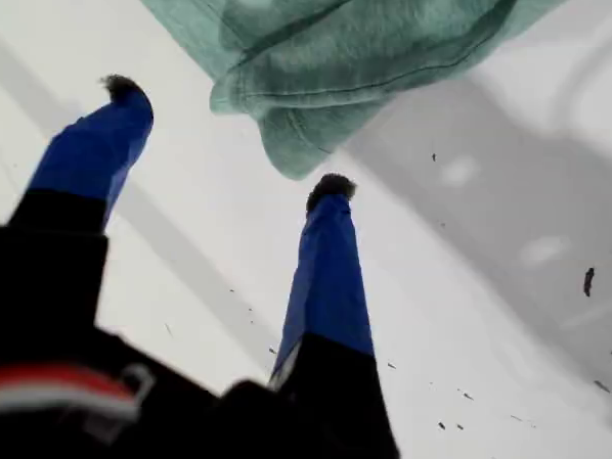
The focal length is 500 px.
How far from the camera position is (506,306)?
177 mm

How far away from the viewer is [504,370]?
19.5 cm

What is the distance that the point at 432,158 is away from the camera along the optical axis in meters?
0.160

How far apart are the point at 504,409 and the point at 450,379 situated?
0.076ft

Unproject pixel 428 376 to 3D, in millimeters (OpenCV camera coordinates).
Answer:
(52, 63, 216)

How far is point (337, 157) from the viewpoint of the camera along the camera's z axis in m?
0.177

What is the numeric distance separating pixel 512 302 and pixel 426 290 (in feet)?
0.099

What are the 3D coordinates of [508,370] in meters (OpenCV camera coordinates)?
(0.078, 0.054, 0.194)

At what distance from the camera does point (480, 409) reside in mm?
212

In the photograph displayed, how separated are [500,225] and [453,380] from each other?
0.081 metres

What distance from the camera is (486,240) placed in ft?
0.543

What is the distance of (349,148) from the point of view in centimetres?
17.3

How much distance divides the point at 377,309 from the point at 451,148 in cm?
8.2

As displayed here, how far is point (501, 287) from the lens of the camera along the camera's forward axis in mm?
173

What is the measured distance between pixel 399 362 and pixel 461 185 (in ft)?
0.313

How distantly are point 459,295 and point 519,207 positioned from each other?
0.043m

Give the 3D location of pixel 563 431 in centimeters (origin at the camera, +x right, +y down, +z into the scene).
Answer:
(10.1, 7.9, 19.7)

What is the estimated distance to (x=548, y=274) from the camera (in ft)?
0.538
